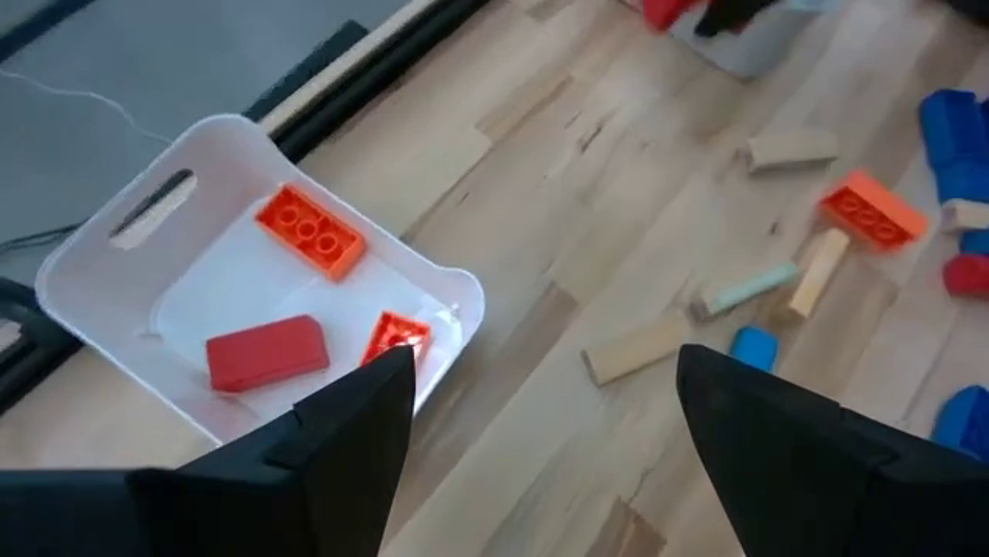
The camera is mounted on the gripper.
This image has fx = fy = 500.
Is the horizontal gap from the orange bar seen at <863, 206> to the left edge bigger than half the image width?
a) no
b) yes
b)
Which side of the orange bar, right or left from the camera's view, is nearer to the red block seen at <263, 355> for a hand to reach in?
a) right
b) left
b)
